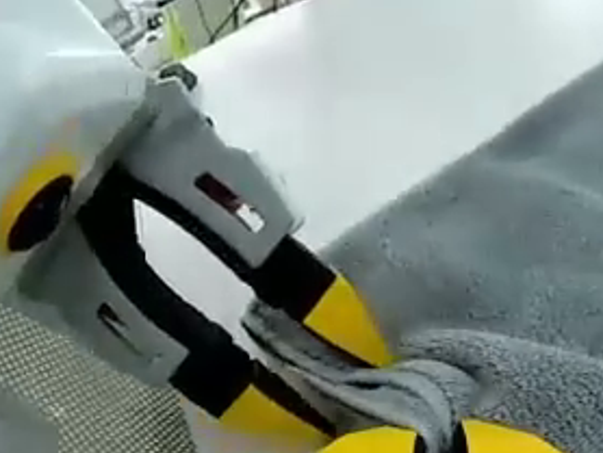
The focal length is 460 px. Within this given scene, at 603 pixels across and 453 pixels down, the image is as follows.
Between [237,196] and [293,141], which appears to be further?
[293,141]

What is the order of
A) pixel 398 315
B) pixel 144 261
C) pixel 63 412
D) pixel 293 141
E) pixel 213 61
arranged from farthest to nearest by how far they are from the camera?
pixel 213 61, pixel 293 141, pixel 63 412, pixel 398 315, pixel 144 261

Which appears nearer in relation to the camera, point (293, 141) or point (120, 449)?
point (120, 449)

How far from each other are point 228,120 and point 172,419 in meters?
0.295

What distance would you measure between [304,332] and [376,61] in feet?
0.988

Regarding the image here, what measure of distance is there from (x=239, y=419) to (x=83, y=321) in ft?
0.214

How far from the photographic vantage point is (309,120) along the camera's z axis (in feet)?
1.214

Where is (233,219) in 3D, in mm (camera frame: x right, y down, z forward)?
(-22, -2, 149)

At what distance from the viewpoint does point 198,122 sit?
0.464 ft

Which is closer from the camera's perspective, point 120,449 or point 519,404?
point 519,404

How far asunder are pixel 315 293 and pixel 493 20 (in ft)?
1.229

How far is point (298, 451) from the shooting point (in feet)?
0.580

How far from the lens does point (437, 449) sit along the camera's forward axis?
109mm

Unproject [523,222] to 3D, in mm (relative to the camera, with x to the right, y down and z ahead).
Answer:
(98, -2, 187)

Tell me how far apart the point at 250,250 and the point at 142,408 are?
0.135m

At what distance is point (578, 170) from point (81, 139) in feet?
0.688

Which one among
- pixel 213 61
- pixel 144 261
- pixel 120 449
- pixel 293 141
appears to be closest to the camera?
pixel 144 261

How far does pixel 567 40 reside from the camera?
1.047ft

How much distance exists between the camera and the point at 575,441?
4.44 inches

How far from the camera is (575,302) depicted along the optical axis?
150 mm

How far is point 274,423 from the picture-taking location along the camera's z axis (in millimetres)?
160

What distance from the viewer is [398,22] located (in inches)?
18.42

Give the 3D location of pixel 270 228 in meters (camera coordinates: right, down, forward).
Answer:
(-0.010, 0.001, 0.151)
